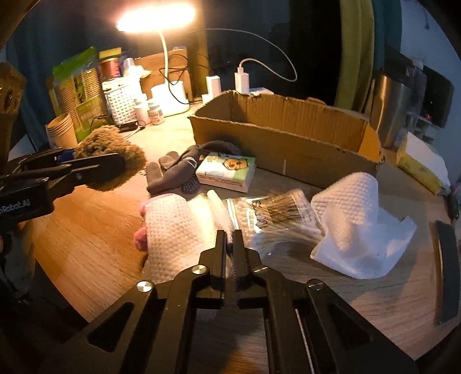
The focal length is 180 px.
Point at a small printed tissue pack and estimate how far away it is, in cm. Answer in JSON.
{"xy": [226, 170], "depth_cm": 20.9}
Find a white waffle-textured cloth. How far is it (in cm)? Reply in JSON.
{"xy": [173, 233], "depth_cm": 13.8}
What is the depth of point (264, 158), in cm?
22.3
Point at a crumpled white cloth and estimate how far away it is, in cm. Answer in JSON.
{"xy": [357, 227], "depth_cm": 11.8}
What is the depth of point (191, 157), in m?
0.23
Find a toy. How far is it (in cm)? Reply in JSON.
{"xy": [134, 157], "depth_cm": 12.5}
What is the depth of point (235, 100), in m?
0.31
